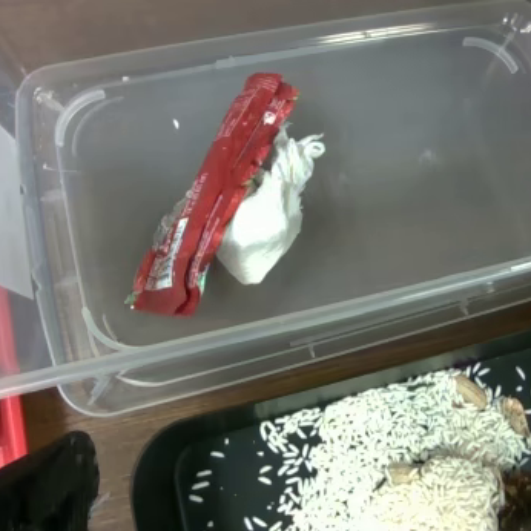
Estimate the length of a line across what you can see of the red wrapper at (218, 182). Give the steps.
True size: about 13.0 cm
Endpoints: (156, 312), (270, 74)
Apparent size = sqrt((270 - 156)^2 + (312 - 74)^2) = 264 px
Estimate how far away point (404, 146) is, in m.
0.29
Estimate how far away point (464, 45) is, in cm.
31.5
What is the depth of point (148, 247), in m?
0.25
